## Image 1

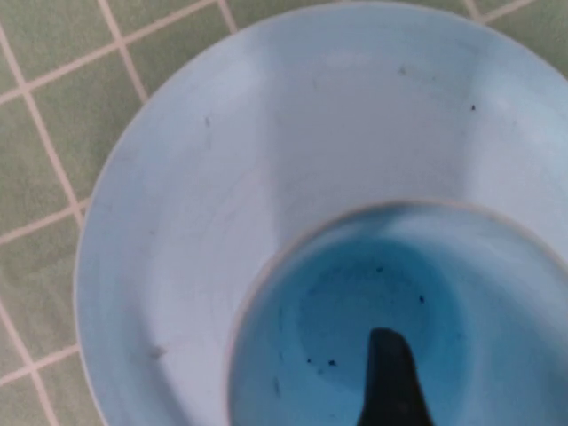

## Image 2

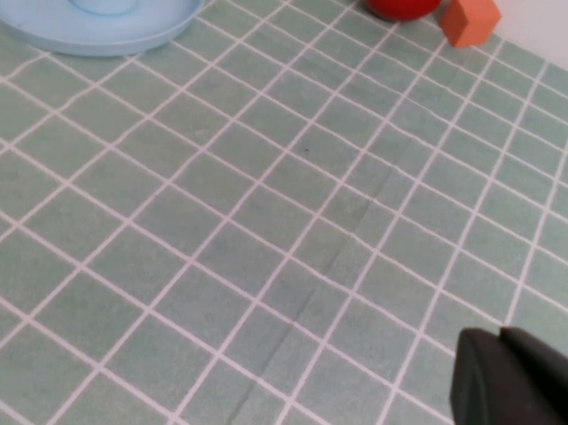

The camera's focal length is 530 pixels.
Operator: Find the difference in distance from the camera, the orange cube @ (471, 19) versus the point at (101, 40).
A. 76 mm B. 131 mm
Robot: A
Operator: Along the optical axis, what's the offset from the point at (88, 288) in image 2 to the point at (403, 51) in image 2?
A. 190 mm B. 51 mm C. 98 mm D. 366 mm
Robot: A
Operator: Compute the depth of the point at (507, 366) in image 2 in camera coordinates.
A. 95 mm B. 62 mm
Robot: A
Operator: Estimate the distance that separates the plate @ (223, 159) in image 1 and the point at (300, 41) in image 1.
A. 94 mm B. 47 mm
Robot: B
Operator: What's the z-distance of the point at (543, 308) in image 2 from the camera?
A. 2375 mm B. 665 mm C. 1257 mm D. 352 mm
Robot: D
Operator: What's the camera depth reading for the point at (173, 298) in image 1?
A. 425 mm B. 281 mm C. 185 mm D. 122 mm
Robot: C
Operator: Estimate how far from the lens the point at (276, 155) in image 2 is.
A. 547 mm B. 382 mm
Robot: B
